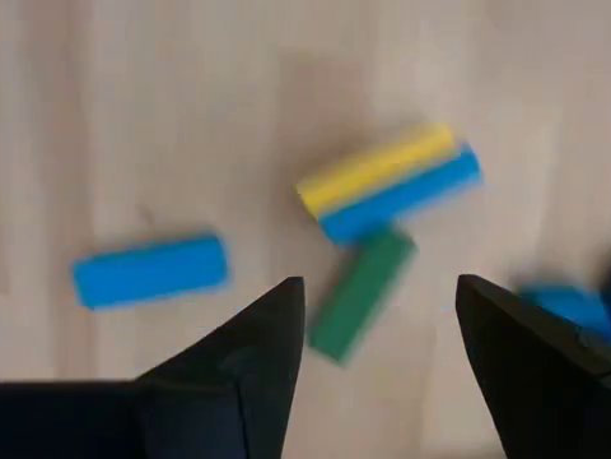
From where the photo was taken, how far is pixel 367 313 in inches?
8.08

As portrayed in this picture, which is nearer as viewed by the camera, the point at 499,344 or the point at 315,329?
the point at 499,344

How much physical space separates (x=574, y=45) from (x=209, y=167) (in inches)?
7.39

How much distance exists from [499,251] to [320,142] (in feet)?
0.356

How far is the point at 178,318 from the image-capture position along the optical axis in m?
0.232

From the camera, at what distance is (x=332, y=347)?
0.210 m

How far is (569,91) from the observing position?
7.45 inches

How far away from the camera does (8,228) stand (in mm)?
232

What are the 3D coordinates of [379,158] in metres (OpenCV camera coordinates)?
(0.033, -0.031, 0.181)

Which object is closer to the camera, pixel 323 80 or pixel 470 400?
pixel 323 80

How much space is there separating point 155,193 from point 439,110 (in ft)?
0.492

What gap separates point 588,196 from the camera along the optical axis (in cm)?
19.7

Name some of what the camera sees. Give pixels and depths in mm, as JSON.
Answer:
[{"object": "green block", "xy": [359, 292], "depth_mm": 203}]

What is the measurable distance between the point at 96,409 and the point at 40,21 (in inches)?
9.30

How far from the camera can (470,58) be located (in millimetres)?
191

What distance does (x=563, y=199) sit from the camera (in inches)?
7.84

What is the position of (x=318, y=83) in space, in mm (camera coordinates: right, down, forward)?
(7, -71, 201)

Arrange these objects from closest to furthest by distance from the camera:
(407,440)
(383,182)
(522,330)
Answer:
(522,330), (383,182), (407,440)
